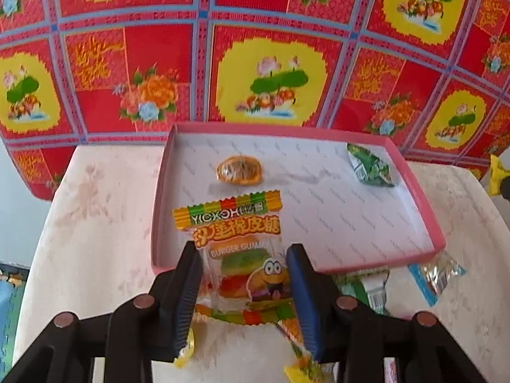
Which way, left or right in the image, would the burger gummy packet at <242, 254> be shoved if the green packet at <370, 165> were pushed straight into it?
Left.
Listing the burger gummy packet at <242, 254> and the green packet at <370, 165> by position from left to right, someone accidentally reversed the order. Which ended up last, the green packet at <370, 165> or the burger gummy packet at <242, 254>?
The burger gummy packet.
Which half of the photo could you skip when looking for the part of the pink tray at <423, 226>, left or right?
Left.
